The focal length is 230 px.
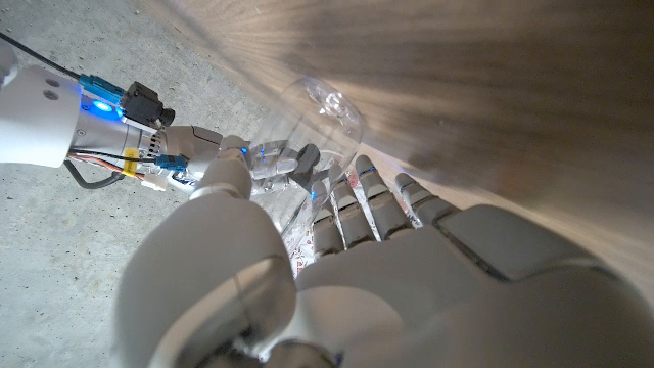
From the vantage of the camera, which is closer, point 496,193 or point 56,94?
point 496,193

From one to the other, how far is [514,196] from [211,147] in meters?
0.319

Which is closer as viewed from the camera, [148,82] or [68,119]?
[68,119]

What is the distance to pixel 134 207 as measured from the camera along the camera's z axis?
690 millimetres

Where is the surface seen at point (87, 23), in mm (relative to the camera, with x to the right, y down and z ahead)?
(-515, -337, 500)

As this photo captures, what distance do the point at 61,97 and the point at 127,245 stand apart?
0.717 meters

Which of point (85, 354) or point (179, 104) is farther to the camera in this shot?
point (85, 354)

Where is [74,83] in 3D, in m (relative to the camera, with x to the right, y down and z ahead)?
(-0.210, -0.083, 0.193)

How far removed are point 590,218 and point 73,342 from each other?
1.227 metres

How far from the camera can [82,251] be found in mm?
665

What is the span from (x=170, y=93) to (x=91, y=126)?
1.674 ft

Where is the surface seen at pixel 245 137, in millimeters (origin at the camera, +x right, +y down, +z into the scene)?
(-260, -165, 779)

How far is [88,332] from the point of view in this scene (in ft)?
2.519

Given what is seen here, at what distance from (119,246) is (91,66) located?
47.5 cm

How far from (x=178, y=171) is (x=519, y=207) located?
0.954 ft

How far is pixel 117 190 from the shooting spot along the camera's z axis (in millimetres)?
649

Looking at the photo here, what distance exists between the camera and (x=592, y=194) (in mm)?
66

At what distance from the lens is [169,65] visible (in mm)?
599

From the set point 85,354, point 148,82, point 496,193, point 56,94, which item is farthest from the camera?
point 85,354

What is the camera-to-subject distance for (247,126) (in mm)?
766

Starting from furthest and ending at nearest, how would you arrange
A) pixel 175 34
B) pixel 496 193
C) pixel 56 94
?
pixel 175 34 > pixel 56 94 > pixel 496 193

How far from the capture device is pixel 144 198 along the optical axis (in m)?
0.694

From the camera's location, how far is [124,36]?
1.757ft
